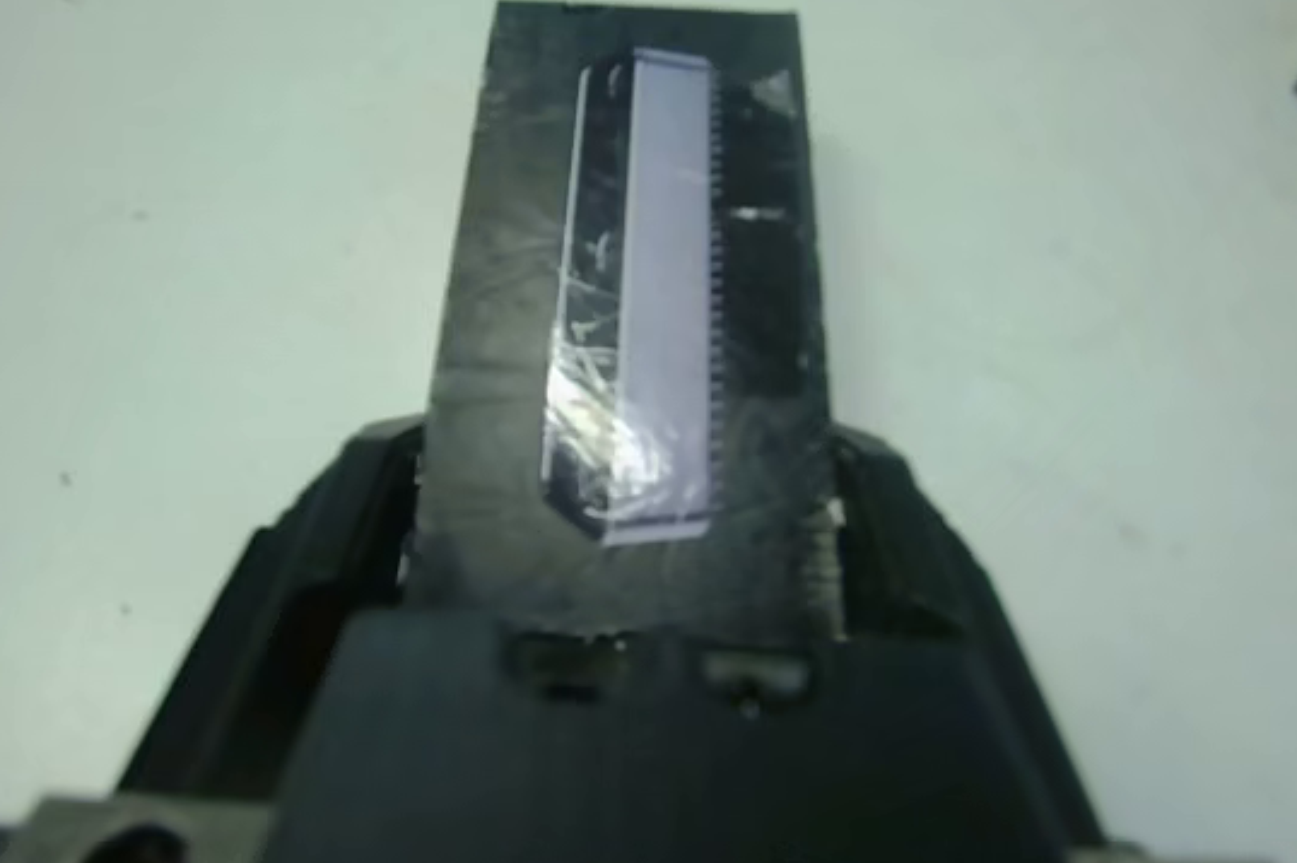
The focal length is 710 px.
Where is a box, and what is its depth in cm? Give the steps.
Position in the image: (630, 447)
Endpoints: (446, 313), (821, 333)
Span in pixels = sqrt((821 - 446)^2 + (333 - 313)^2) = 376 px
True span: about 5.1 cm
Depth = focal length * true span / span in pixels = 710 * 5.1 / 376 = 9.6 cm
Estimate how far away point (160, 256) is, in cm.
13.6
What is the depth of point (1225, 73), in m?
0.175
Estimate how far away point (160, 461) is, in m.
0.122
